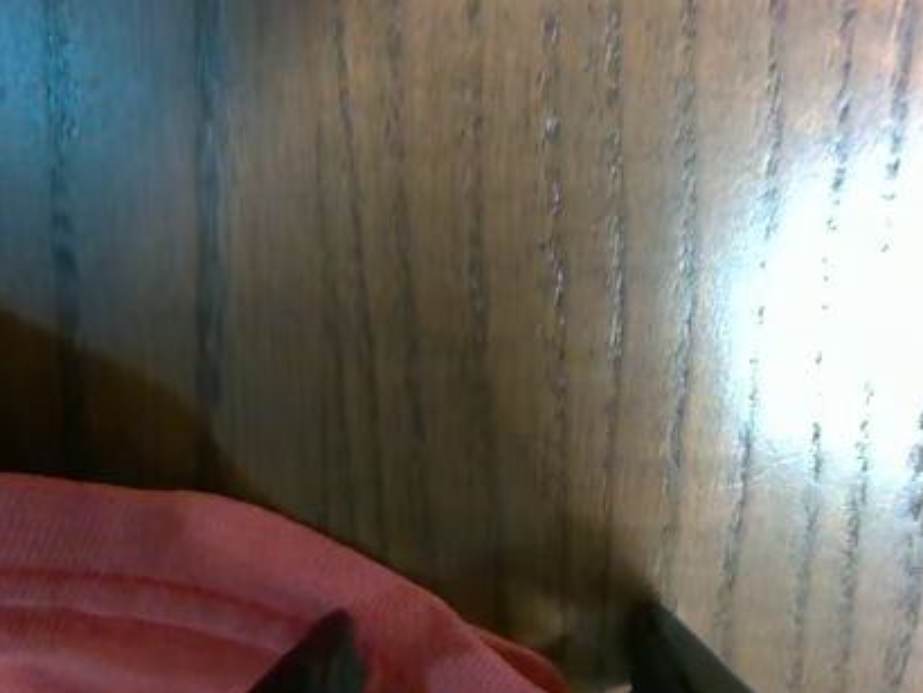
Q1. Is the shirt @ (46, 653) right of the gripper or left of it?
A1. Left.

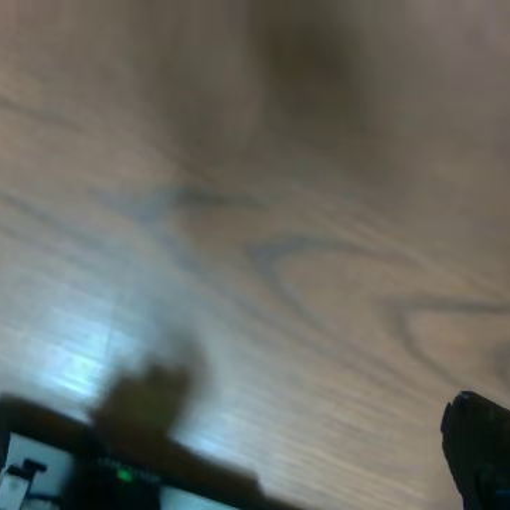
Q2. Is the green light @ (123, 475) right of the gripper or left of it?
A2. Left.

